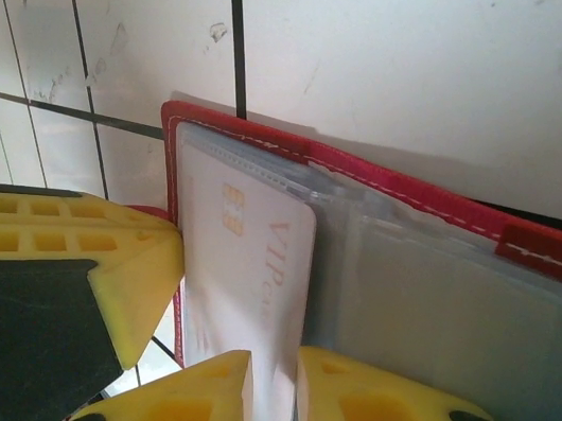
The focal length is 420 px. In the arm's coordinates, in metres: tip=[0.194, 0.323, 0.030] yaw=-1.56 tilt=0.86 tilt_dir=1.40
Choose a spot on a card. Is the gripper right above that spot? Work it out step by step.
Card: at (244, 275)
Where the gripper would land: (289, 360)
Gap right in the picture: about -0.018 m
Gap up in the picture: about 0.015 m
Picture right, in the arm's axes = (cos(yaw), sin(yaw)) = (cos(-1.56), sin(-1.56)) = (0.011, -1.000)
Picture up, in the arm's axes = (-sin(yaw), cos(yaw)) = (1.000, 0.011)
Move = gap right * picture right + gap up * picture up = -0.018 * (0.011, -1.000) + 0.015 * (1.000, 0.011) = (0.015, 0.018) m
Target = tip + move = (0.194, 0.323) + (0.015, 0.018) = (0.209, 0.341) m
Length of the move = sqrt(0.015^2 + 0.018^2) = 0.023 m
Lined up (within 0.02 m)? 0.023 >= 0.02, so no
